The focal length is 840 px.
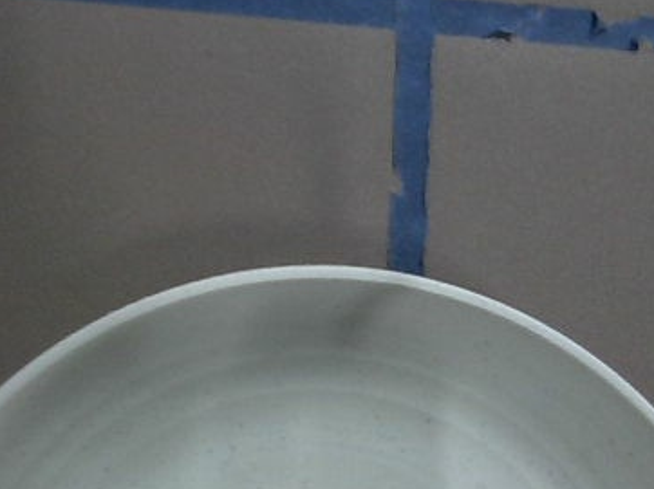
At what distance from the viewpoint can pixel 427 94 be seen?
0.713 feet

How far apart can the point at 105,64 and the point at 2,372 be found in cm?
8.0

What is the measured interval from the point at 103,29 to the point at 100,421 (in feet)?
0.316

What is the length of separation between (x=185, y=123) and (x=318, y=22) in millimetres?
43

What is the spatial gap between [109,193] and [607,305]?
5.03 inches

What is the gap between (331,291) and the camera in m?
0.185

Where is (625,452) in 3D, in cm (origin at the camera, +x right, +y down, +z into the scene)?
(6.8, 4.7, 19.3)

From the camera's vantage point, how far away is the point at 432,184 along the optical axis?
8.44 inches

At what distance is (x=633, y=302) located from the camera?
21.7cm

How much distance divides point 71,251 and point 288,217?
0.053 m

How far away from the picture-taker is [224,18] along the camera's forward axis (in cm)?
21.3

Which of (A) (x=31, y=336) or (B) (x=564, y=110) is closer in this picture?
(A) (x=31, y=336)

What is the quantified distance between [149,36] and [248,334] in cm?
8.0

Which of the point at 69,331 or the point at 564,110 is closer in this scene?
the point at 69,331

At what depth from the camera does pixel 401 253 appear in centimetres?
21.1

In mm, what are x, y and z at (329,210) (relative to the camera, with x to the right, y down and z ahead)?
(1, -9, 210)

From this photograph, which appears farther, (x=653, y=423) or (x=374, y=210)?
(x=374, y=210)

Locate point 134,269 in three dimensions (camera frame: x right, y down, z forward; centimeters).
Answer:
(-4.7, 0.6, 20.2)

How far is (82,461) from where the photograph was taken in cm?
18.6

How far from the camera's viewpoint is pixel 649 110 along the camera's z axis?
22.4 cm

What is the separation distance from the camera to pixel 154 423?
191mm
